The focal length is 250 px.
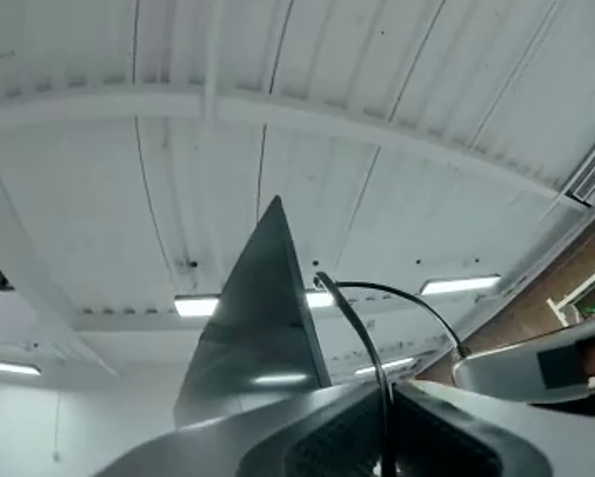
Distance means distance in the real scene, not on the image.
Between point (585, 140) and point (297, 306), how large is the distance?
324.7cm

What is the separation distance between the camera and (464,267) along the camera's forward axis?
8.948 feet

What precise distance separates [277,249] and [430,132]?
1654mm

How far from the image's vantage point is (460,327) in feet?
13.266

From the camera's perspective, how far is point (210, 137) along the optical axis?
122.2 cm

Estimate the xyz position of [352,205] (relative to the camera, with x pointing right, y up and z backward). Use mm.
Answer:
(409, 254, -1895)

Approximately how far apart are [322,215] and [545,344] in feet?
6.150

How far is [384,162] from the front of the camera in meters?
1.645

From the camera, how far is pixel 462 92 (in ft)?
4.208

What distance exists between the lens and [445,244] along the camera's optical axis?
2341 millimetres

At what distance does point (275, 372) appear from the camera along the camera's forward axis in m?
0.263

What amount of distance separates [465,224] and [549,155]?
111.8 cm

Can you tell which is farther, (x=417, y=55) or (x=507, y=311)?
(x=507, y=311)

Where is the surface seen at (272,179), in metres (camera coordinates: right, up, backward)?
(-0.168, 0.382, -1.687)

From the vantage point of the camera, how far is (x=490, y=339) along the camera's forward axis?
3.313 metres

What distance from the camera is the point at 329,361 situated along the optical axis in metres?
4.220

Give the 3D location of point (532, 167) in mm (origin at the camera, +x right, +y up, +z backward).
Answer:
(2140, 768, -1661)

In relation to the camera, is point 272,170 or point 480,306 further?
point 480,306

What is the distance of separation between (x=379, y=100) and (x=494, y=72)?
2.704 ft

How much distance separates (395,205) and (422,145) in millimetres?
661

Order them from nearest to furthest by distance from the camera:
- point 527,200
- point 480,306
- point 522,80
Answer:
point 522,80 < point 527,200 < point 480,306

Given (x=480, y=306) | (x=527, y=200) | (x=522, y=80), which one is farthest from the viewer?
(x=480, y=306)

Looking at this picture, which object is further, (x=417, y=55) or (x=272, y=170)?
(x=272, y=170)
